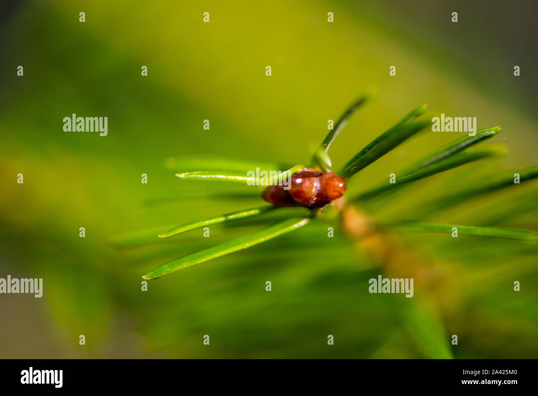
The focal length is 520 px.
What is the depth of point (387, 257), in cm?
7.3
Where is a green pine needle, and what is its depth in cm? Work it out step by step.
Pixel: (227, 246)
Opposite edges: (142, 277), (308, 219)
Size in the image = sqrt((308 - 142)**2 + (277 - 219)**2) = 176 px
True size ~ 1.9 cm
Depth = focal length * true size / size in the image = 520 * 1.9 / 176 = 5.6 cm
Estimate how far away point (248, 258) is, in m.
0.077
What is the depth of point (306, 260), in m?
0.079
